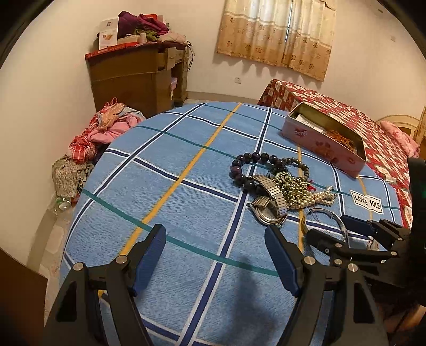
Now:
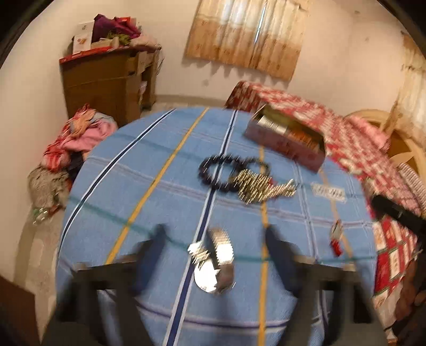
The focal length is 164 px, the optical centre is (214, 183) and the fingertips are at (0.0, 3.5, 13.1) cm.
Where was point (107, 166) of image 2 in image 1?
[126, 159]
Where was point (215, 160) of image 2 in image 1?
[249, 159]
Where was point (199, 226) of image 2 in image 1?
[227, 231]
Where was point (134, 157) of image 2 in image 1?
[158, 151]
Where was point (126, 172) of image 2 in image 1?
[147, 166]
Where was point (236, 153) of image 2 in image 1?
[272, 153]
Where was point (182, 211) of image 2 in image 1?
[208, 214]
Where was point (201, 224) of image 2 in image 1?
[230, 230]
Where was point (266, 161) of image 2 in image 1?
[304, 163]
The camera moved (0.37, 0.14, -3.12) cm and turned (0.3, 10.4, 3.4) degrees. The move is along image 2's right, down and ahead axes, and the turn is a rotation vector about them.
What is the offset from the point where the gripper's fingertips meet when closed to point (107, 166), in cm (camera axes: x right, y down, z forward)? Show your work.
Same point in image 1: (126, 159)
Lens distortion: too large to triangulate
Depth by eye ≈ 21.3 cm
Right of the camera ≈ -16.6 cm
Down from the camera ≈ -2.6 cm
From the fingertips = (right, down, depth) − fingertips = (-16.6, -2.6, 21.3) − (0.0, 3.5, 13.1) = (-16.6, -6.1, 8.2) cm
Between the fingers? no
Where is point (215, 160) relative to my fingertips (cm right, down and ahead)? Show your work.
Same point in image 1: (249, 159)
Lens distortion: small
Without the rotation = (249, 159) rotated by (-0.3, -10.4, -3.4) degrees = (217, 159)
Shift in x = 217 − 215 = 2 px, too small to triangulate
Depth by eye ≈ 28.0 cm
Right of the camera = (x − centre x) × depth ÷ focal length = (215 − 214) × 28.0 ÷ 164 = 0.2 cm
Down from the camera = (y − centre y) × depth ÷ focal length = (160 − 183) × 28.0 ÷ 164 = -3.9 cm
From the fingertips = (right, down, depth) − fingertips = (0.2, -3.9, 28.0) − (0.0, 3.5, 13.1) = (0.2, -7.4, 14.9) cm
Between the fingers? no
